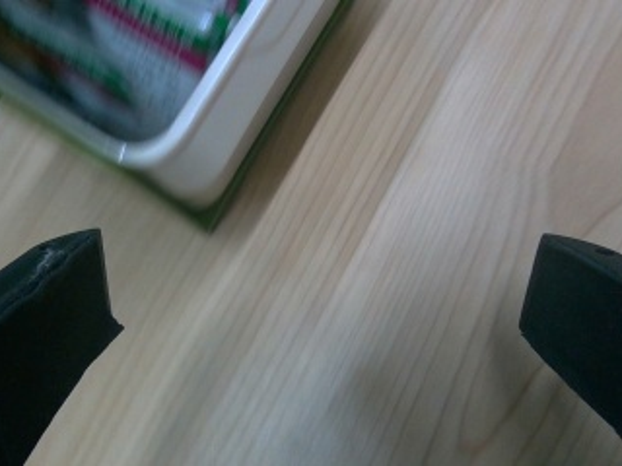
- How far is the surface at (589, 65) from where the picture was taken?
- 136 millimeters.
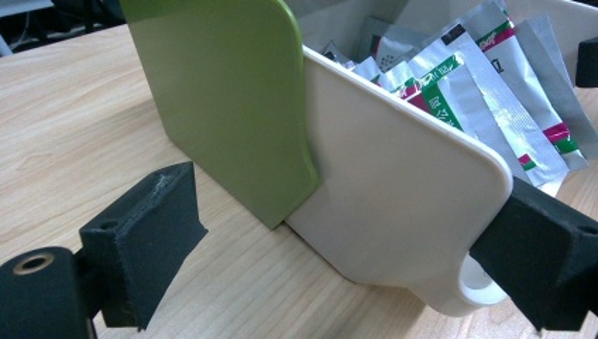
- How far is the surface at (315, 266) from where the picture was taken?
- 170 millimeters.
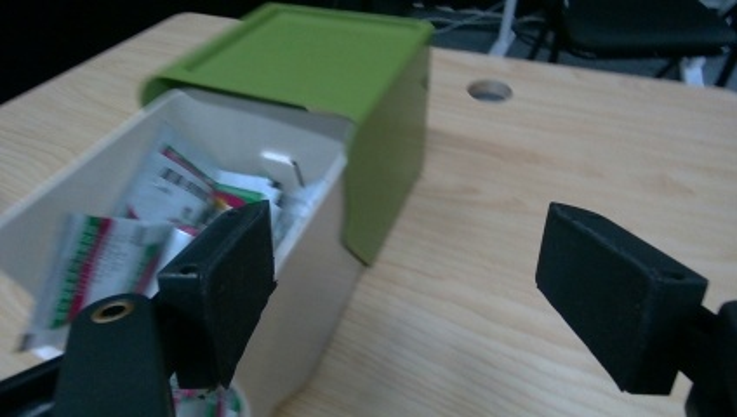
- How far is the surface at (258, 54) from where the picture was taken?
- 243 millimeters.
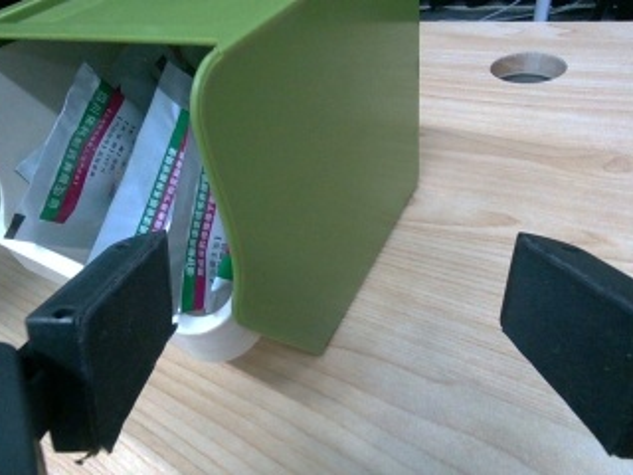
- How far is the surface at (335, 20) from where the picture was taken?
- 124 millimeters.
